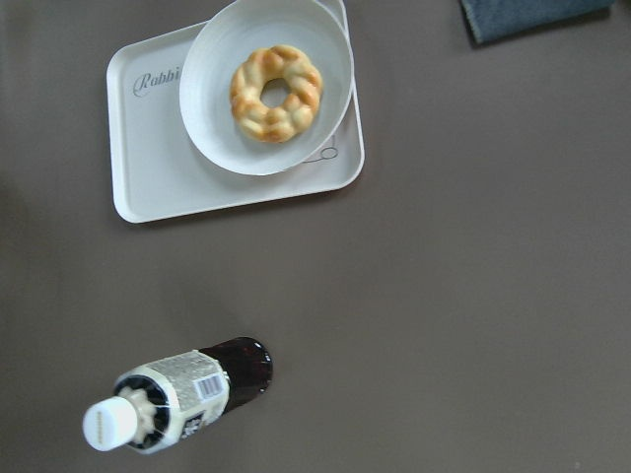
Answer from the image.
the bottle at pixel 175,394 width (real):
2.4in
